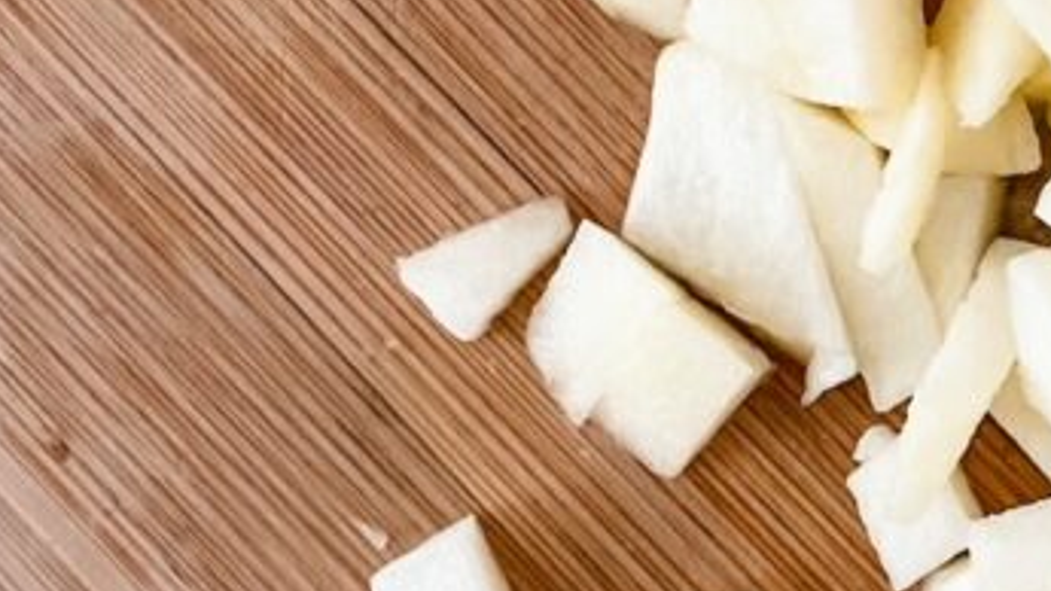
Q1. I'm curious how wide the diced apple cube @ x=735, y=208 is. Use mm. Reply in plain English.
A1. It's about 18 mm across.

Q2. How long is the diced apple cube @ x=735, y=208 at its longest point, in mm? Reply in plain English.
A2. 38 mm or so.

